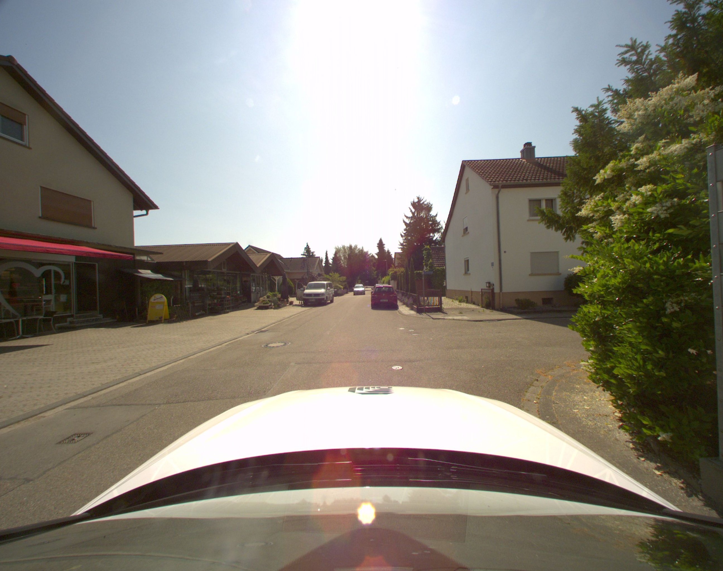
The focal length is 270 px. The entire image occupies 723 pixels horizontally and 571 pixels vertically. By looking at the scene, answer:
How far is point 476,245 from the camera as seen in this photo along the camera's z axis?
1657 cm

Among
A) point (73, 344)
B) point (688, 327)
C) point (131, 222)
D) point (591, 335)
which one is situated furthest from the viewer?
point (131, 222)

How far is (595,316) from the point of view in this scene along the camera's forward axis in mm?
2915

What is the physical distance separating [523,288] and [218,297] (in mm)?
17630

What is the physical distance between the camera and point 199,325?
11961mm

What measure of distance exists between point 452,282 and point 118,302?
21094mm

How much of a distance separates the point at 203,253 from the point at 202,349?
12438 mm

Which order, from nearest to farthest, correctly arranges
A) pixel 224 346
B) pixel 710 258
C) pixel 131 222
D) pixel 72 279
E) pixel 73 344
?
1. pixel 710 258
2. pixel 224 346
3. pixel 73 344
4. pixel 72 279
5. pixel 131 222

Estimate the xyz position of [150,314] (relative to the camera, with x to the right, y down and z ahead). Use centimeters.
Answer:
(-1014, 141, 1271)

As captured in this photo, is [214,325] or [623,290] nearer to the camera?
[623,290]

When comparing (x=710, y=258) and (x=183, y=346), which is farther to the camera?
(x=183, y=346)

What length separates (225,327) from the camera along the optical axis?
11506 millimetres

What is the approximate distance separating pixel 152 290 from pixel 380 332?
12.6 metres

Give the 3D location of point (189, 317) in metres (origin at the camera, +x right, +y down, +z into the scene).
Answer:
(-9.58, 1.81, 14.61)

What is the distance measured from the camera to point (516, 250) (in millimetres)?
14098

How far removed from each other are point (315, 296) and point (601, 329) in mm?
19748

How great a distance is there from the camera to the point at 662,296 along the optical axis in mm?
2202

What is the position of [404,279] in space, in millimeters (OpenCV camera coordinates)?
(2973, -339, 21397)

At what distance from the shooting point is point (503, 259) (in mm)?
14131

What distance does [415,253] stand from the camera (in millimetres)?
54286

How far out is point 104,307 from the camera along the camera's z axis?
1296cm

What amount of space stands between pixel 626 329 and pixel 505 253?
42.4ft

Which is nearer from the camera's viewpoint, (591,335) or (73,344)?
(591,335)
